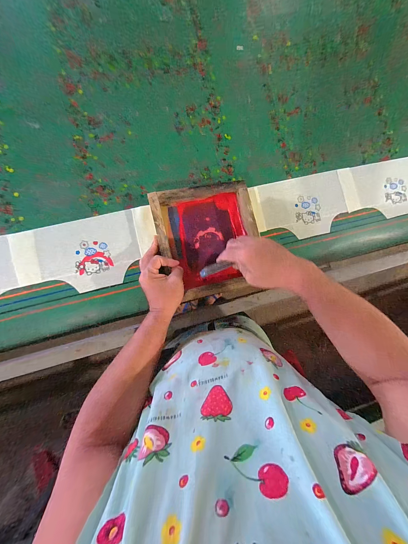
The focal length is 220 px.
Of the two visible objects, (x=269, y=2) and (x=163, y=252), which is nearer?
(x=163, y=252)

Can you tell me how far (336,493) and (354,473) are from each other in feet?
0.089

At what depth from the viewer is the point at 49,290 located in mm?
501

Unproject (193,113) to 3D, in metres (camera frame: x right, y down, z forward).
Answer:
(-0.026, -0.415, 0.532)

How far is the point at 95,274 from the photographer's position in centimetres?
50.4

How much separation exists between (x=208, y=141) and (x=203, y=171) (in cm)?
8.0

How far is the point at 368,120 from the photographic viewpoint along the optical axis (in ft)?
1.932

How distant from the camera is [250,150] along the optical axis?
0.551m

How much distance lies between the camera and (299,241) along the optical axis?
0.565 m

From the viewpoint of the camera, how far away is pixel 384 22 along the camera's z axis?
600 mm

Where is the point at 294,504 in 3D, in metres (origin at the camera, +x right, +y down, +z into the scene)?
(0.083, 0.208, 0.207)

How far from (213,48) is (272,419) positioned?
0.834 meters

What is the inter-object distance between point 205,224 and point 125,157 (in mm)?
255

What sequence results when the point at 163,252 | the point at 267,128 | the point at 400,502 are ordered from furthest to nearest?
the point at 267,128 → the point at 163,252 → the point at 400,502

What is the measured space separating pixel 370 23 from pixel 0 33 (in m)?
1.025

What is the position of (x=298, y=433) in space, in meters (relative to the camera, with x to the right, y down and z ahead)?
(0.111, 0.186, 0.262)

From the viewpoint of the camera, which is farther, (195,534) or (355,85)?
(355,85)

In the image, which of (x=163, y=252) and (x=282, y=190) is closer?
(x=163, y=252)

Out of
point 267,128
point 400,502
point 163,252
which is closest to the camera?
point 400,502

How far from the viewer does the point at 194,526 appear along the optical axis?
202 millimetres

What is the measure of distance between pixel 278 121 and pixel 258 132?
0.222ft

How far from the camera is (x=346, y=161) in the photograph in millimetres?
583

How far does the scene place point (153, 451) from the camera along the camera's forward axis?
10.60 inches
